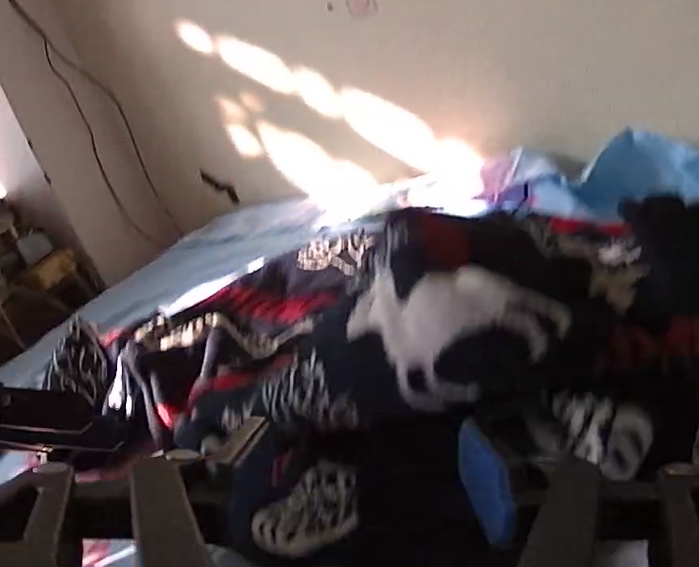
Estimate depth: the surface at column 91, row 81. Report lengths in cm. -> The z-distance from the camera to the surface at column 91, row 81 is 90.3 cm.
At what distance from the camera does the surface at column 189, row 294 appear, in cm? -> Looking through the camera, the surface at column 189, row 294 is about 62.4 cm away.
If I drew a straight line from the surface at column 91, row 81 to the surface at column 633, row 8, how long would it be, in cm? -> Measured in 3D, the distance from the surface at column 91, row 81 to the surface at column 633, row 8 is 82.7 cm.
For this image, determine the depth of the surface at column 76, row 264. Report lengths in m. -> The distance between the lens and the surface at column 76, row 264 is 0.907 m.
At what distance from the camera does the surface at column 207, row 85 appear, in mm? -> From where the picture was taken, the surface at column 207, row 85 is about 740 mm away.
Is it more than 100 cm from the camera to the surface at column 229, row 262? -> nope
